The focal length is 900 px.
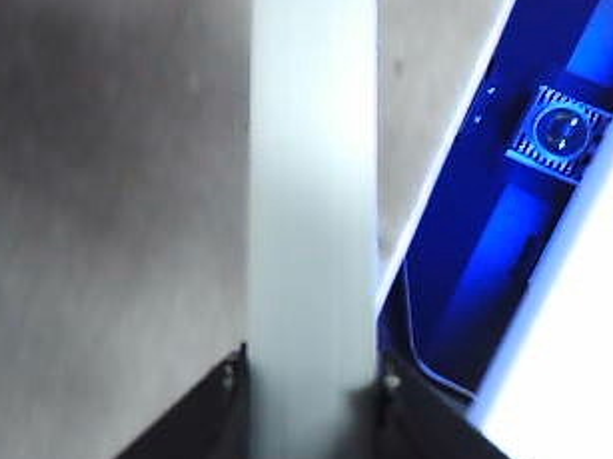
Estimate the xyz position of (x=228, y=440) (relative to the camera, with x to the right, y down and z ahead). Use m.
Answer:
(-0.009, 0.025, 0.109)

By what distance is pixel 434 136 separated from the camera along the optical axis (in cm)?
24.5

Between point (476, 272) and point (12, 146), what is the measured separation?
69.4cm

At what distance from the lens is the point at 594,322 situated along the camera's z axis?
0.26 m

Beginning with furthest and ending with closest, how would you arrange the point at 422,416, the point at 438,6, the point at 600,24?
1. the point at 600,24
2. the point at 438,6
3. the point at 422,416

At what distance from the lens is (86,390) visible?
0.25 m

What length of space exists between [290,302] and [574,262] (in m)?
0.16

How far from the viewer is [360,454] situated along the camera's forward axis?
117 millimetres

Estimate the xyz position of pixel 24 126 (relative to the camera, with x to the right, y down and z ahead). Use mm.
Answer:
(-77, -28, 248)

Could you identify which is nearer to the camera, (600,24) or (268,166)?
(268,166)

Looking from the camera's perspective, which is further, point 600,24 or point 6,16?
point 600,24

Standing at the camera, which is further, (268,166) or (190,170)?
(190,170)

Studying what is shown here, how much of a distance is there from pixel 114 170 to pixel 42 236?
2.7 centimetres

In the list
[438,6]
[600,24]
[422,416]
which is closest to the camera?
[422,416]

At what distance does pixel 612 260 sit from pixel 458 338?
25.76 inches

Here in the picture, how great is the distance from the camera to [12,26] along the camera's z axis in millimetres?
246

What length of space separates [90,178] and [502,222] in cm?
68.9

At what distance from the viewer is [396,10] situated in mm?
243

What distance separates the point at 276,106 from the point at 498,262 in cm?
80.0

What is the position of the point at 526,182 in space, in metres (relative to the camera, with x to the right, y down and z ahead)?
(0.215, -0.046, 0.887)

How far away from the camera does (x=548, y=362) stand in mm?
258

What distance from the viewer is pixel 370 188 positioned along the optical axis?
117 millimetres

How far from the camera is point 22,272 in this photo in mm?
251
